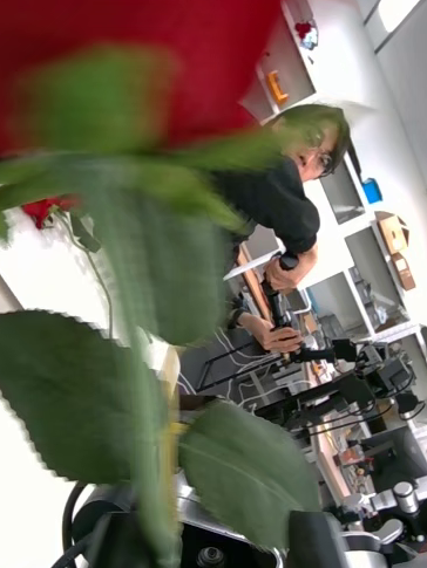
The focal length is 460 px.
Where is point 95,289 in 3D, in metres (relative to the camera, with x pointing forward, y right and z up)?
(0.876, -0.223, -0.011)

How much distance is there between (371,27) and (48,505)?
17.501ft

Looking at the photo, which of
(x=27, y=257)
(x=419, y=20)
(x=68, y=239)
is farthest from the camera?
(x=419, y=20)

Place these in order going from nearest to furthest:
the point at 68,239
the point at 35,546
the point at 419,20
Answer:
the point at 35,546, the point at 68,239, the point at 419,20

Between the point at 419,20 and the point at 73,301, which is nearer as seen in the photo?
the point at 73,301

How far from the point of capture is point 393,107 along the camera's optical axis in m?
4.786

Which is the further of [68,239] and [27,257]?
[68,239]

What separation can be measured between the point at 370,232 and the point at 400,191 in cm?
56.9

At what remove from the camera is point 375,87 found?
186.97 inches

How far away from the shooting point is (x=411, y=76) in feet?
14.534

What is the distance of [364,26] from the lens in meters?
4.605

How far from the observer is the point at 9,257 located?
674 millimetres

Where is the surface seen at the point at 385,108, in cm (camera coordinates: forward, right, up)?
(480.1, 179.6, 184.1)

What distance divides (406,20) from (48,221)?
4.475 meters

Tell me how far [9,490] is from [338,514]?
1920 millimetres

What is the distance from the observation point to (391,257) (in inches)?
196.03

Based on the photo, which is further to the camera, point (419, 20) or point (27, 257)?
point (419, 20)

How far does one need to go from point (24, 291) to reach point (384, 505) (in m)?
1.976

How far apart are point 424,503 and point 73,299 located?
1.949 metres

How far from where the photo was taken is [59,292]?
0.756 metres

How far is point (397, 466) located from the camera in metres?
2.786

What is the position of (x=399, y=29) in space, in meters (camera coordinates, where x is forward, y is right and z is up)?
(4.243, 1.717, 2.355)

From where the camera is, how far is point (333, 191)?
4850 mm
